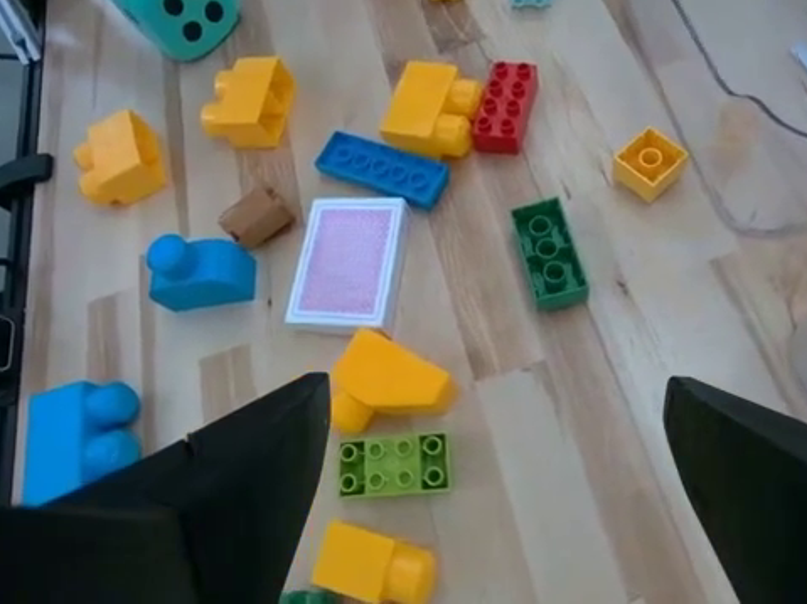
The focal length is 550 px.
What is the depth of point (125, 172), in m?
0.412
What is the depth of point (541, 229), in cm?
34.3
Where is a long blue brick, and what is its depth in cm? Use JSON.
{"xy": [359, 160], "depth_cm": 39.7}
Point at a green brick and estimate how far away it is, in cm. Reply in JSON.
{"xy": [558, 285], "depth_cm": 32.0}
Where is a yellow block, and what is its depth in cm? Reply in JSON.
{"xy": [435, 98], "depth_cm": 37.6}
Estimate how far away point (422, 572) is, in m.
0.273
